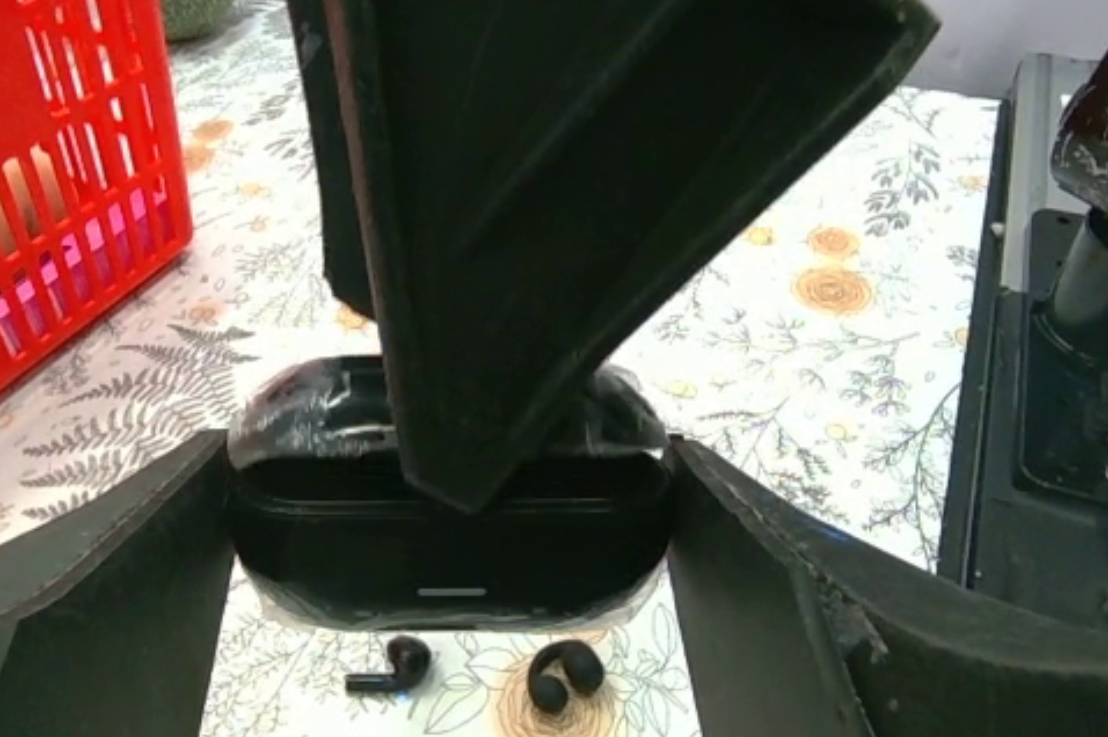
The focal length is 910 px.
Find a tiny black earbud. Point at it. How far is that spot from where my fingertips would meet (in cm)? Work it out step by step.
Where the fingertips would meet: at (453, 456), depth ≈ 14.9 cm
Tiny black earbud: at (411, 657), depth ≈ 31.3 cm
Ahead = object depth − fingertip depth = 31.3 − 14.9 = 16.4 cm
Right of the fingertips ≈ -1.6 cm
Down from the fingertips ≈ 8.9 cm
Distance = √(ahead² + right² + down²) = √(16.4² + (-1.6)² + 8.9²) = 18.7 cm
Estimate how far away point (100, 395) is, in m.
0.436
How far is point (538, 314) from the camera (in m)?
0.110
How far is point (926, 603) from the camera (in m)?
0.080
